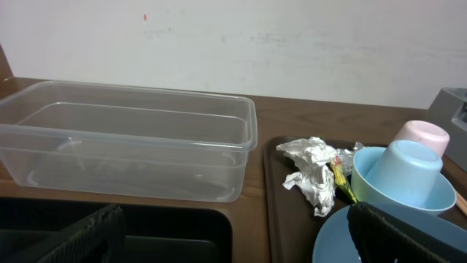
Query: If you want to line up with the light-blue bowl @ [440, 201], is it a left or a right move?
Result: Right.
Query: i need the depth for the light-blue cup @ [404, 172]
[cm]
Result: 27.5 cm.
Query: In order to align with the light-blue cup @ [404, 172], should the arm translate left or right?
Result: Right.
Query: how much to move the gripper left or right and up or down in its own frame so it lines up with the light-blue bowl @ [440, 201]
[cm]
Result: Right: 24.6 cm / down: 12.6 cm.
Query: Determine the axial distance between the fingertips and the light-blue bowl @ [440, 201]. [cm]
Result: 14.5 cm.
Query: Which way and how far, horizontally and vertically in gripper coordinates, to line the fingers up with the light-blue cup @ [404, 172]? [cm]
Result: Right: 19.9 cm / down: 9.1 cm.
